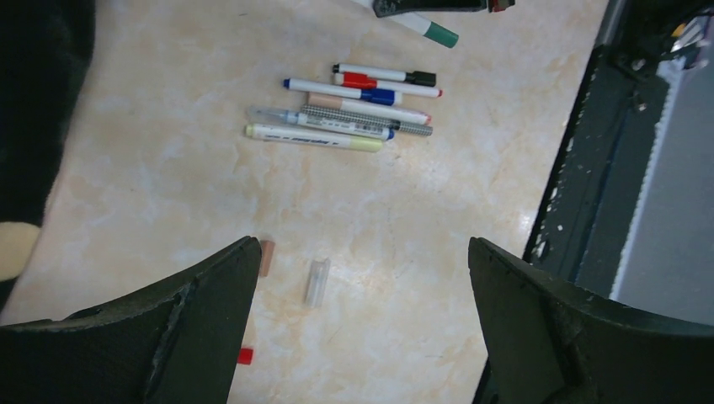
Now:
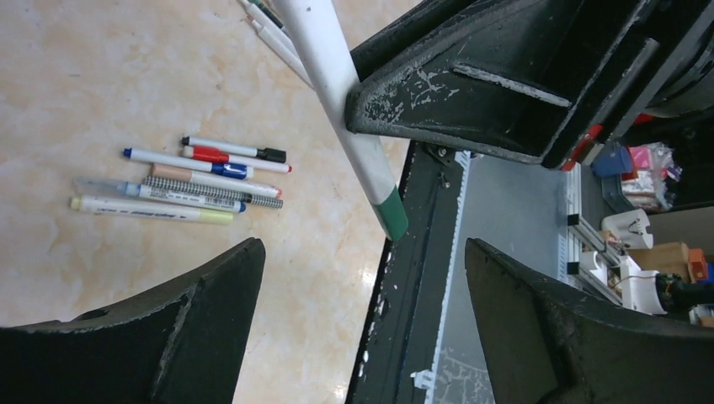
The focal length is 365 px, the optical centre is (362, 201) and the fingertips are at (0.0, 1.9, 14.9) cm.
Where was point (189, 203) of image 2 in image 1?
[340, 130]
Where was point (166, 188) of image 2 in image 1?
[320, 115]
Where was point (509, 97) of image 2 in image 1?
out of view
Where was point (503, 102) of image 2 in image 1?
out of view
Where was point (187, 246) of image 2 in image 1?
[340, 171]
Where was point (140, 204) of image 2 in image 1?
[298, 130]
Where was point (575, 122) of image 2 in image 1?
out of view
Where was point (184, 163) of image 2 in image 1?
[336, 91]
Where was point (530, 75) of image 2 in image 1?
out of view
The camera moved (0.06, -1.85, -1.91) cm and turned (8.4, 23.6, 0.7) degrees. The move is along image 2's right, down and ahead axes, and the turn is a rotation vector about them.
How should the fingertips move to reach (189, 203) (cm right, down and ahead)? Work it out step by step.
In image 1: (340, 130)
Lens distortion: small
With the camera's turn undone = (340, 130) rotated by (-8.4, -23.6, -0.7) degrees = (177, 181)
Disparity in y = 181 - 203 = -22 px
Pixels from centre = 181 - 201 = -20 px
Depth = (focal length × move down - pixels from centre × move ahead) / disparity = (365 × (-1.85) - (-20) × (-1.91)) / (-22) = (-675.25 - 38.2) / (-22) = -713.45 / (-22) = 32.4 cm
Right of the camera ≈ -15.6 cm
Down from the camera ≈ 0.1 cm
From the fingertips = (right, down, depth) - fingertips = (-15.6, 0.1, 32.4) - (0.0, 1.9, 14.9) = (-15.6, -1.8, 17.5) cm
Between the fingers? no
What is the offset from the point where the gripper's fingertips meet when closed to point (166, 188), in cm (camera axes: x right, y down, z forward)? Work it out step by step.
In image 1: (320, 115)
Lens distortion: small
With the camera's turn undone = (320, 115) rotated by (-8.4, -23.6, -0.7) degrees = (152, 164)
Disparity in y = 164 - 188 = -24 px
Pixels from centre = 164 - 201 = -37 px
Depth = (focal length × move down - pixels from centre × move ahead) / disparity = (365 × (-1.85) - (-37) × (-1.91)) / (-24) = (-675.25 - 70.67) / (-24) = -745.92 / (-24) = 31.1 cm
Right of the camera ≈ -16.9 cm
Down from the camera ≈ -1.2 cm
From the fingertips = (right, down, depth) - fingertips = (-16.9, -1.2, 31.1) - (0.0, 1.9, 14.9) = (-16.9, -3.1, 16.2) cm
Between the fingers? no
